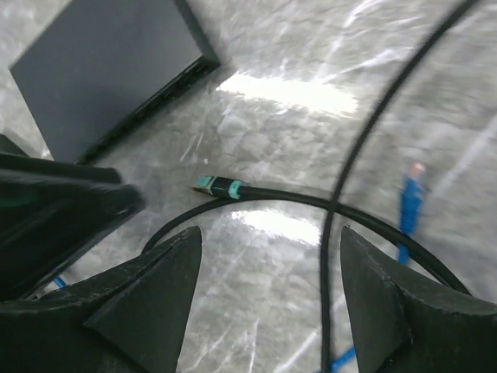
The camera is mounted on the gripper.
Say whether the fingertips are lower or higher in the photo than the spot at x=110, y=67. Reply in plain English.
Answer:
In the photo, the fingertips appear lower than the spot at x=110, y=67.
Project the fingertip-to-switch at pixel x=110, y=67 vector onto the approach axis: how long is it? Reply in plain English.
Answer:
I'd say 146 millimeters.
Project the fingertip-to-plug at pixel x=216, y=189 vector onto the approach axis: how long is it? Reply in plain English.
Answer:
I'd say 76 millimeters.
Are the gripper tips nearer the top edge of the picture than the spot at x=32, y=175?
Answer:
No.
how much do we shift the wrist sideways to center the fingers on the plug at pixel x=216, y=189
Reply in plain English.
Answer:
Close to 41 millimeters left.
